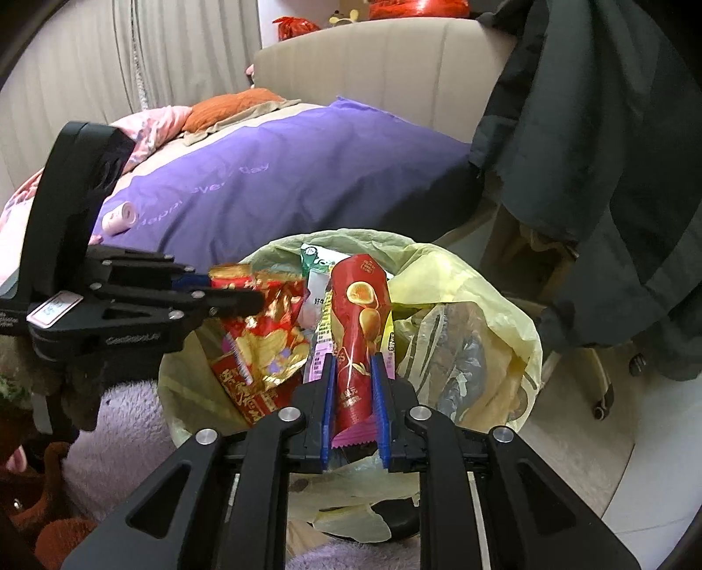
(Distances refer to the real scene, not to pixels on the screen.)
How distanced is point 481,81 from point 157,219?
2.291 feet

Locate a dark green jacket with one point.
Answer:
[606, 166]

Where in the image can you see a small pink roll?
[119,218]

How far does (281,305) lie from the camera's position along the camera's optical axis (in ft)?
0.609

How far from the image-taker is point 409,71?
20.61 inches

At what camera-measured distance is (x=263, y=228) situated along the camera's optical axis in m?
0.304

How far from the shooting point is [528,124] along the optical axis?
28.7 centimetres

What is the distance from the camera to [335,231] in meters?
0.245

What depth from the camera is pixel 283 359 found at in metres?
0.173

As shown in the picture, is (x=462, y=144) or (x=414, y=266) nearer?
(x=414, y=266)

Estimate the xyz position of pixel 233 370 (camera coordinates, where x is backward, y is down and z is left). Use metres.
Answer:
(-0.180, 0.056, 0.086)

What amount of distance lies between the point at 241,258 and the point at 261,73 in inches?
58.08

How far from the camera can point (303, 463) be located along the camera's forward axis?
2.46 inches

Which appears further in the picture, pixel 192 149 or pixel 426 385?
pixel 192 149

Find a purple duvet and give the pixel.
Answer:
(281, 184)

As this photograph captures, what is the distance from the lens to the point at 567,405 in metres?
0.546

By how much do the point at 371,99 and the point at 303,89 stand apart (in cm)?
42.4

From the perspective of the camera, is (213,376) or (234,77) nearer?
(213,376)

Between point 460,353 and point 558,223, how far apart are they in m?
0.341

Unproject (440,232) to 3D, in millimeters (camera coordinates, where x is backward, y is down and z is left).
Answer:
(-511, -124, -177)
